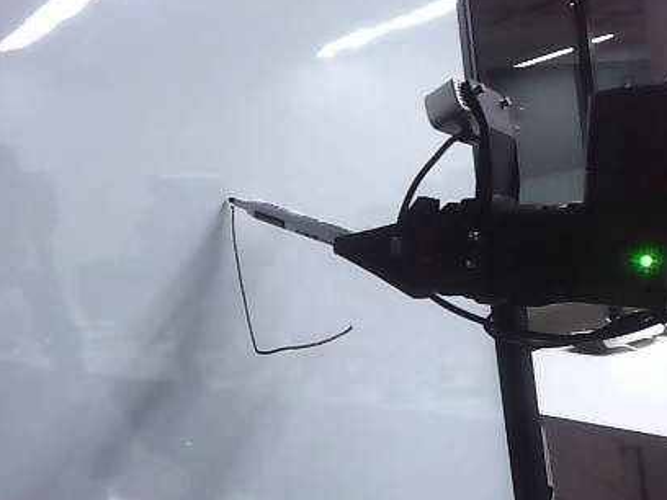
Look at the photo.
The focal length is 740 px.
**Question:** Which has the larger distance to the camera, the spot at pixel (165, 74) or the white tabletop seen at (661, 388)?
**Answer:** Looks like the white tabletop seen at (661, 388).

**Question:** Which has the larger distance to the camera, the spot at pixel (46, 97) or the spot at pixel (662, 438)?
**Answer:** Looks like the spot at pixel (662, 438).

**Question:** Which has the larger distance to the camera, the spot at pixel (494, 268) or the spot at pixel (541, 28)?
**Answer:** Looks like the spot at pixel (541, 28).

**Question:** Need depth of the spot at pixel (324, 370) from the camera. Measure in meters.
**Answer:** The camera is 0.598 m from the spot at pixel (324, 370).

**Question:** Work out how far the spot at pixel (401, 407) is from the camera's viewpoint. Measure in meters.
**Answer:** It's about 0.656 m away.

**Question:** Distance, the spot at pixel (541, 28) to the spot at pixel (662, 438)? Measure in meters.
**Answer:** Just about 3.025 m.

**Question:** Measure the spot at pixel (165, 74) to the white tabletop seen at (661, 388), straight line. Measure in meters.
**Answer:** Close to 1.215 m.

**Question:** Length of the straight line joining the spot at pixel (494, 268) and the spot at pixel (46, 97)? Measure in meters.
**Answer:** Close to 0.283 m.

